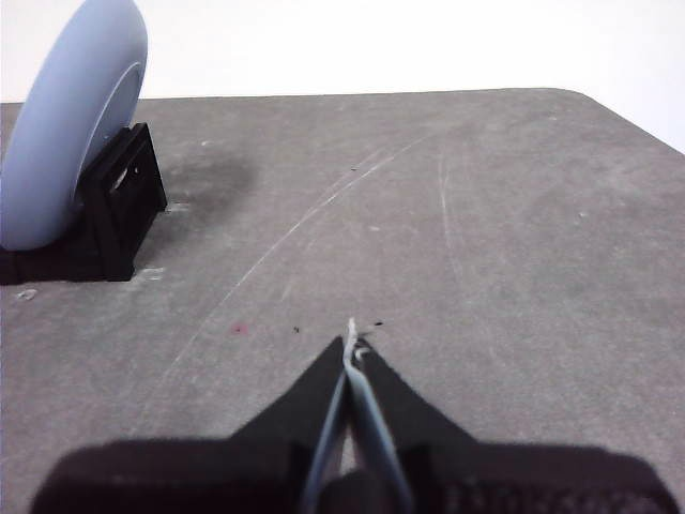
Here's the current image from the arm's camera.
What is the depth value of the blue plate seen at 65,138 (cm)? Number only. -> 27.0
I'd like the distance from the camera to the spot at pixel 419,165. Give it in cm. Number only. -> 52.2
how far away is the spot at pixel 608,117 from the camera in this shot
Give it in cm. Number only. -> 65.2
